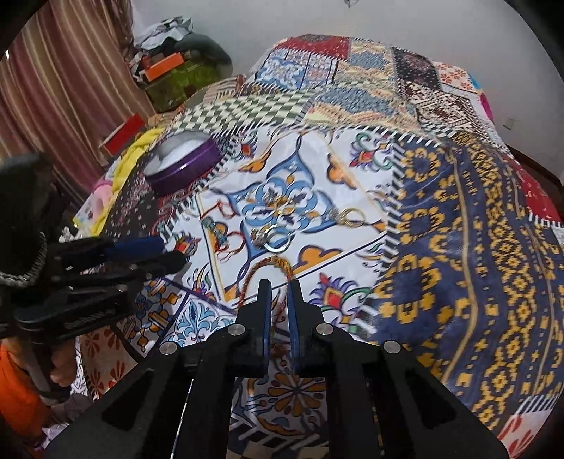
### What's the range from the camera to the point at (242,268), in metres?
roughly 0.165 m

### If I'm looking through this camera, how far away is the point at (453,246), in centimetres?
roughly 10.1 cm

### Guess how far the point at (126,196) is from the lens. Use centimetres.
roughly 31.5 cm

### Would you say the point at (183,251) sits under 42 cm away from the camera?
yes

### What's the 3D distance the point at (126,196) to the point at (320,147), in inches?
roughly 12.9 in

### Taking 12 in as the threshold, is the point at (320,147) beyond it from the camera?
no

